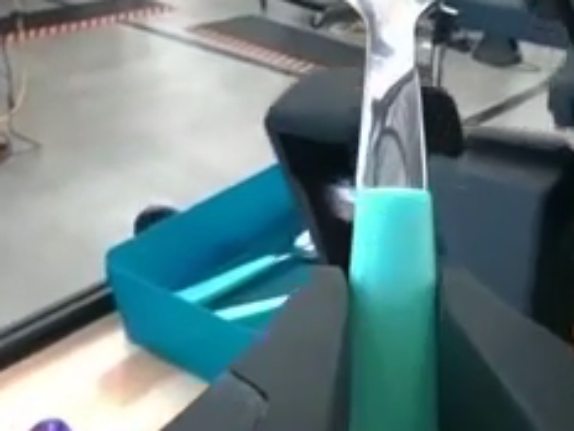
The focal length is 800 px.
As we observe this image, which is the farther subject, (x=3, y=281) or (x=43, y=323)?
(x=3, y=281)

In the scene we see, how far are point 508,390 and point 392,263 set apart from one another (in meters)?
0.030

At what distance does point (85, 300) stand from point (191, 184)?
7.445ft

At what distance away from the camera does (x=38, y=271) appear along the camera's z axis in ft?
7.720

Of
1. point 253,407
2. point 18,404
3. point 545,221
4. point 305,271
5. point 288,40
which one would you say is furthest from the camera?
point 288,40

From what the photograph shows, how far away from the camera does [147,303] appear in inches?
22.28

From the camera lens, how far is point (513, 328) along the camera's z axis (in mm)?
85

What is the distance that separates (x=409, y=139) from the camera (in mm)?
106

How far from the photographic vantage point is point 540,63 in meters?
3.937

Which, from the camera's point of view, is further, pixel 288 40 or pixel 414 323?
pixel 288 40

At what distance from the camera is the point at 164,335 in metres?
0.571

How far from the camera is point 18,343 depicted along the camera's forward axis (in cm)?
58.8

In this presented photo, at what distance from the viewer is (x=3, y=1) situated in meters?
4.280

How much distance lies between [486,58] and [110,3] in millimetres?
2349

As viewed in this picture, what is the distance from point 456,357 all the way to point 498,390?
0.014 metres

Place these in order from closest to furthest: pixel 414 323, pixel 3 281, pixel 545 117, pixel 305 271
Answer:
pixel 414 323, pixel 305 271, pixel 3 281, pixel 545 117

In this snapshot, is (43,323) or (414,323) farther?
(43,323)

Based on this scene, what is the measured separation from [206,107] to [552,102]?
347.4cm

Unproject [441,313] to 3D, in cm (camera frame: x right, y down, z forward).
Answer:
(1.8, 1.1, 9.4)

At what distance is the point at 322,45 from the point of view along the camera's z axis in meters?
4.421

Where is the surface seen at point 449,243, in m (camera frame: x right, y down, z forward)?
(0.030, 0.005, 0.148)

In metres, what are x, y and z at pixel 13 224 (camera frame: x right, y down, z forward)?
(-0.867, 0.025, 2.592)

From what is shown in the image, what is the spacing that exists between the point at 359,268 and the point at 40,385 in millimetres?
506
